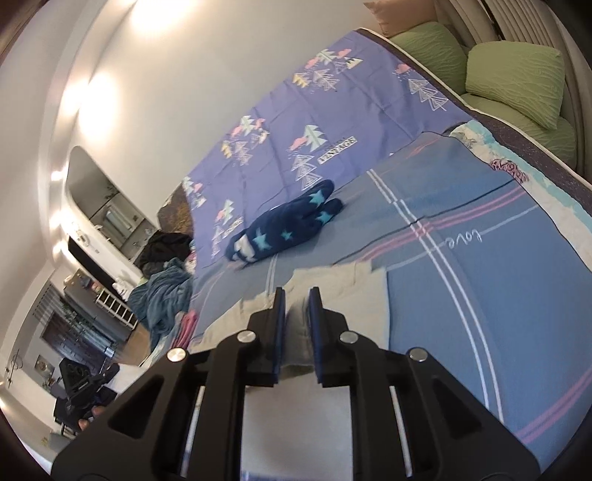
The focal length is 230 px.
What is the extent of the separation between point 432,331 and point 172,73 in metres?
1.786

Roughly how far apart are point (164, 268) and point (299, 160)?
1.047 m

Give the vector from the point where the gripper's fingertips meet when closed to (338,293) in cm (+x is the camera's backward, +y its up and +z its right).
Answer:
(-20.4, -5.2, 6.2)

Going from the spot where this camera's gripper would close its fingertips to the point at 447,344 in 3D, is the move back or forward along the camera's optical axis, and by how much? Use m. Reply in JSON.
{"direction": "forward", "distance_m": 0.056}

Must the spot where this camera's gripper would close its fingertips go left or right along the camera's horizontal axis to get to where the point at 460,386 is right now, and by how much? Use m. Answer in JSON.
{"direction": "right", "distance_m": 0.050}

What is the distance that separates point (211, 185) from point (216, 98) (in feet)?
1.886

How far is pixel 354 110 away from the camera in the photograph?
2.726 ft

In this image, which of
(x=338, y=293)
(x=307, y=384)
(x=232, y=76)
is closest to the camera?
(x=307, y=384)

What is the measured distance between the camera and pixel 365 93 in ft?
2.648

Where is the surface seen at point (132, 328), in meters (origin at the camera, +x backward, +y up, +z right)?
(-3.364, -1.859, -3.260)

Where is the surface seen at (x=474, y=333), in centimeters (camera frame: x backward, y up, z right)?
(-17.3, -10.7, 19.3)

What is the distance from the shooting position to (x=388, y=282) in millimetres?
296

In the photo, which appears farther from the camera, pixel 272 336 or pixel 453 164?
pixel 453 164

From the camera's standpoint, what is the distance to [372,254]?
0.351 m

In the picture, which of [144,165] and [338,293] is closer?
[338,293]

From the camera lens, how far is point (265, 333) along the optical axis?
85 millimetres

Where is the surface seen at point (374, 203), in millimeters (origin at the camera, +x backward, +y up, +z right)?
(-452, 64, 162)

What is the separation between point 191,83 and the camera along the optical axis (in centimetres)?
112.4

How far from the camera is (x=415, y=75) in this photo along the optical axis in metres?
0.679

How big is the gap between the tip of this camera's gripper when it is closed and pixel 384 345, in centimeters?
16.8

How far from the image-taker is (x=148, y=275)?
131.8cm

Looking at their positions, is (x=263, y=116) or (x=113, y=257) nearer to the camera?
(x=263, y=116)

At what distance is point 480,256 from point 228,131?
4.622 ft

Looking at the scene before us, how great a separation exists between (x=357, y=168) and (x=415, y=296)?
0.596m

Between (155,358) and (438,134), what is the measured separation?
59.18 inches

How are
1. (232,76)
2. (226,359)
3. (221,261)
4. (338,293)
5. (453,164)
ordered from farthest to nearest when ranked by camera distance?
(232,76) > (221,261) > (453,164) > (338,293) > (226,359)

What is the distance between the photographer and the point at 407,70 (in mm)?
697
